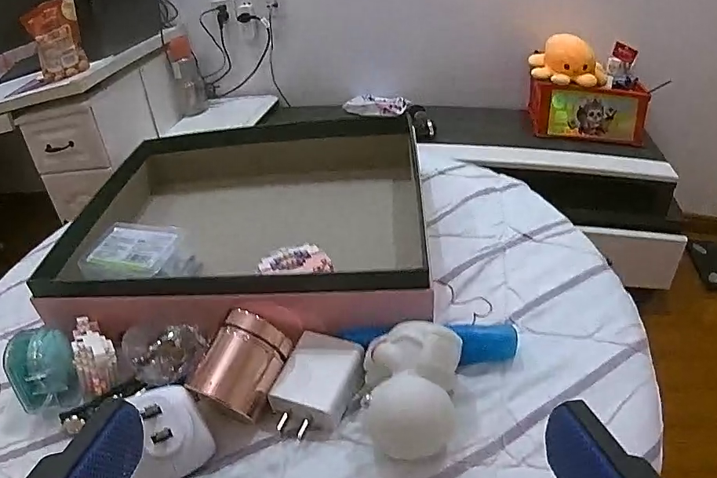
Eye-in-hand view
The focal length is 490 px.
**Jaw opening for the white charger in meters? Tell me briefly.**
The white charger: about 0.044 m.

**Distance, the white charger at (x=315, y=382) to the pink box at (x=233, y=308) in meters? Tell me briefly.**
roughly 0.071 m

